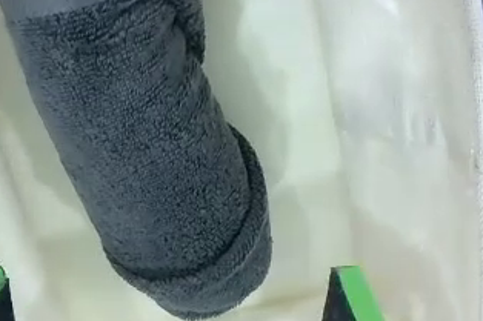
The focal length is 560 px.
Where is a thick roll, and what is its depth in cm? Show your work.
Pixel: (137, 97)
Edge pixels: (48, 131), (206, 75)
Size in pixels = sqrt((206 - 48)**2 + (131 - 75)**2) = 168 px
Actual size ~ 6.5 cm
Depth = focal length * actual size / size in pixels = 560 * 6.5 / 168 = 21.7 cm
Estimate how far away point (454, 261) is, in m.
0.21
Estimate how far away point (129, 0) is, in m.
0.19
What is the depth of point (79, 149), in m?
0.21
